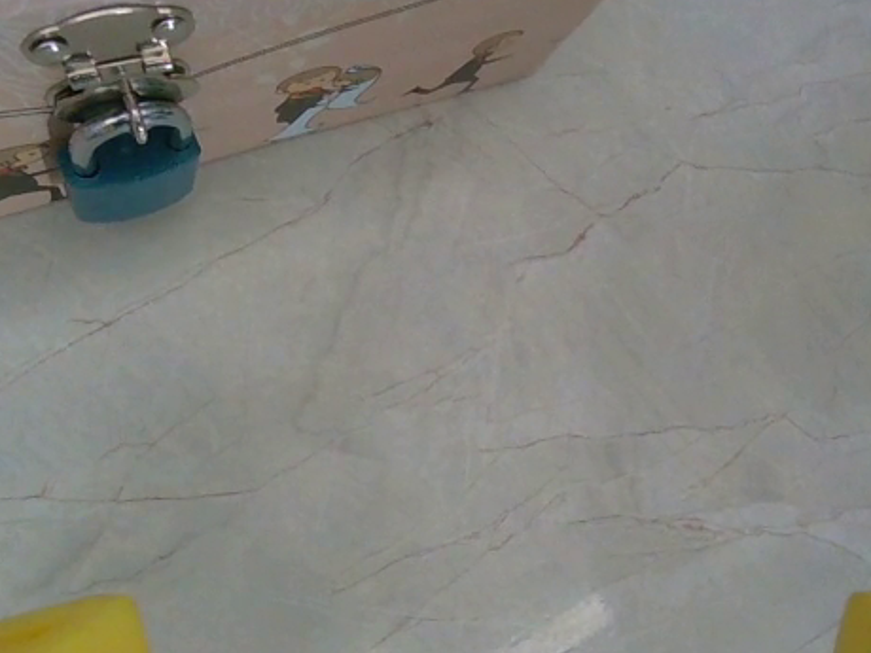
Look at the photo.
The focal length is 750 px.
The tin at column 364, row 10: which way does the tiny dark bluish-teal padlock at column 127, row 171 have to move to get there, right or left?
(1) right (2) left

1

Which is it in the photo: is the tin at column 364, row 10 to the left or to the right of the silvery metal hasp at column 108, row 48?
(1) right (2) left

1

